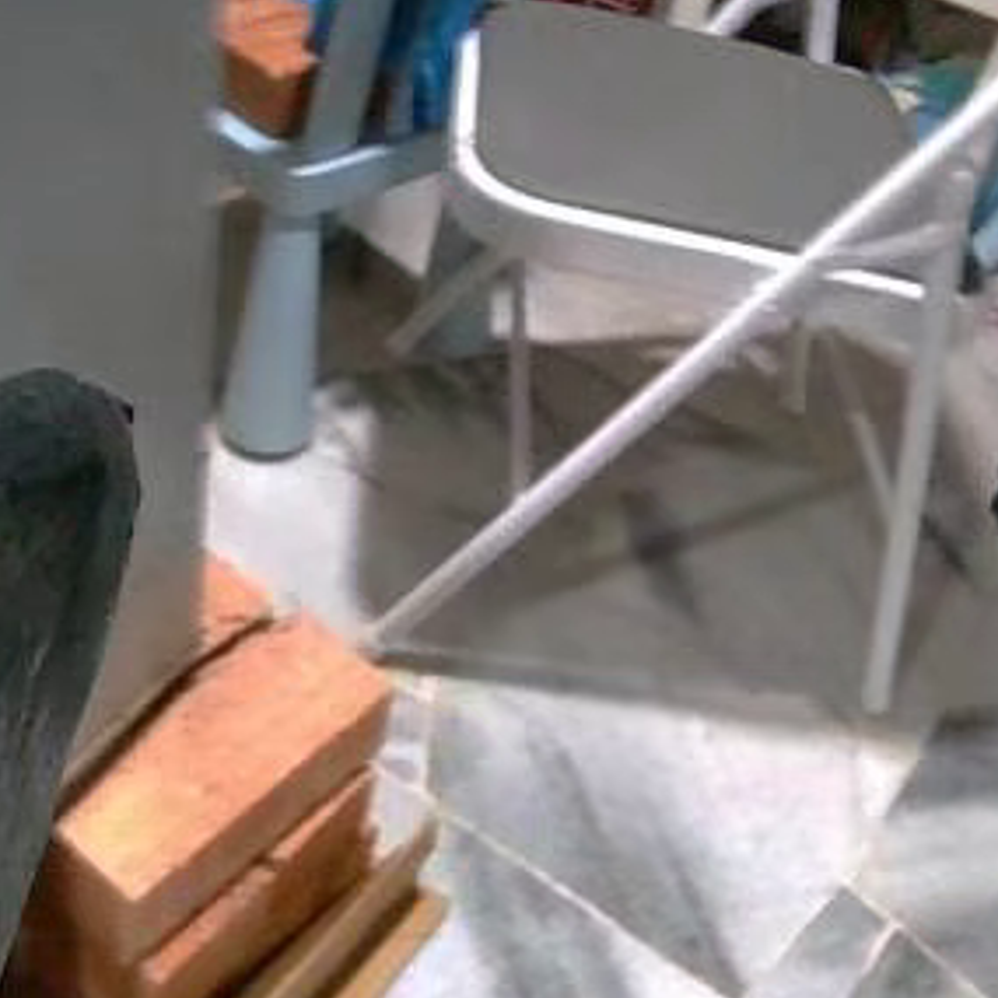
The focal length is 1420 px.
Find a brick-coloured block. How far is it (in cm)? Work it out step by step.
Position in the image: (271, 719)
Opposite edges: (59, 912), (356, 651)
Apparent size = √((356 − 59)² + (912 − 651)²) = 395 px
Physical size ≈ 22.2 cm
Depth = focal length × physical size ÷ apparent size = 1420 × 22.2 ÷ 395 = 79.8 cm
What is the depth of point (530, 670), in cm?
114.3
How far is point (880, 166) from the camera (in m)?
1.067
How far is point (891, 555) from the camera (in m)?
1.063
